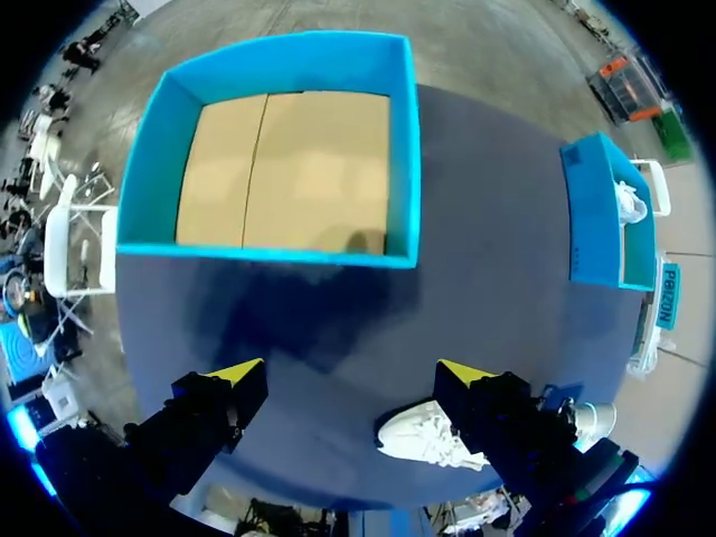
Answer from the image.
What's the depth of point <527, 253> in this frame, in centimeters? 34.0
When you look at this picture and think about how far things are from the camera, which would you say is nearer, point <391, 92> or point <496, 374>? point <391, 92>
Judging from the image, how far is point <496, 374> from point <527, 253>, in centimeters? 22.9
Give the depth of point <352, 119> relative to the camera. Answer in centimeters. 31.3
